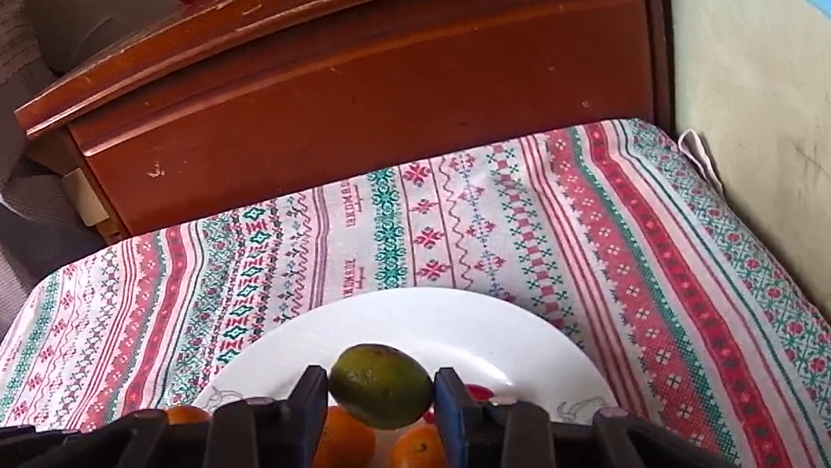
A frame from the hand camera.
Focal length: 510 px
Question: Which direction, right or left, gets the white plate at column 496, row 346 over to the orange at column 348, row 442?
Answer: left

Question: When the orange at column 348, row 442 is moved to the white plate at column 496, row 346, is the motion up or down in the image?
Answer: up

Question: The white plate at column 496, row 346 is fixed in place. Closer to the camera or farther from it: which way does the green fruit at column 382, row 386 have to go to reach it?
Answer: farther

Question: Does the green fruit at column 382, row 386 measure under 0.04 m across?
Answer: yes

